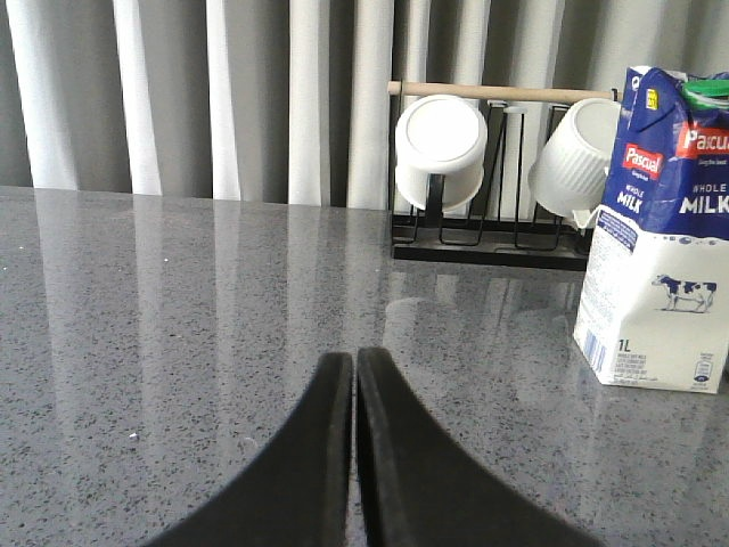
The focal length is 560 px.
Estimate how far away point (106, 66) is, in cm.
76.3
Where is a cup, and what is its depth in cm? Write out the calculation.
Location: (441, 130)
Edges: (396, 153), (483, 153)
Size in the image = 483 - 396 = 87 px
Physical size ≈ 8.0 cm
Depth = focal length * physical size / size in the image = 560 * 8.0 / 87 = 51.5 cm
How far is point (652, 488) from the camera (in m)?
0.284
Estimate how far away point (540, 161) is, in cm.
56.3
